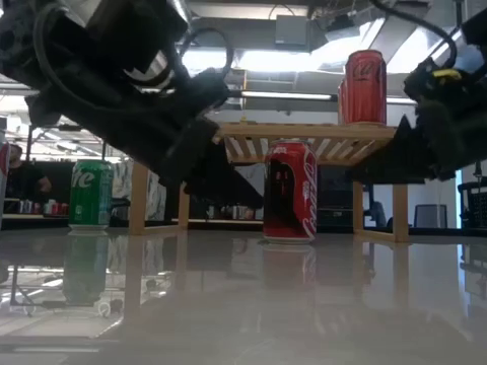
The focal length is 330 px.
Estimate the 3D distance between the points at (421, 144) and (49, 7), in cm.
37.6
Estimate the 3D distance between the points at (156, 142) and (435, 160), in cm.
23.0
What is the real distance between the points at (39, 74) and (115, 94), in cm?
7.7
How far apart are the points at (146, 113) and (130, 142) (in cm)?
2.9
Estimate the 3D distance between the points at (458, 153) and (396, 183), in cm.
14.4
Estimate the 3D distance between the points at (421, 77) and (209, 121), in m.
0.207
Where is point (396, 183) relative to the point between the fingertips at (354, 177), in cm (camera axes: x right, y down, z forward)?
5.5, 0.6, 2.2
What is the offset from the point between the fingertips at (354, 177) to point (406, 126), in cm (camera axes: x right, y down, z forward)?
2.2, -4.3, -8.8
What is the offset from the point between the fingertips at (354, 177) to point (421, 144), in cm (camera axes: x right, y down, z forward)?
3.3, -2.7, -9.2
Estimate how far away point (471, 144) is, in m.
0.305
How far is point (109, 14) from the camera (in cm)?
26.8
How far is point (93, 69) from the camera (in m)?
0.281
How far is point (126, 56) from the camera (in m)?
0.277
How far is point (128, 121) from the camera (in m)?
0.283
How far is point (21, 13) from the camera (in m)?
0.293
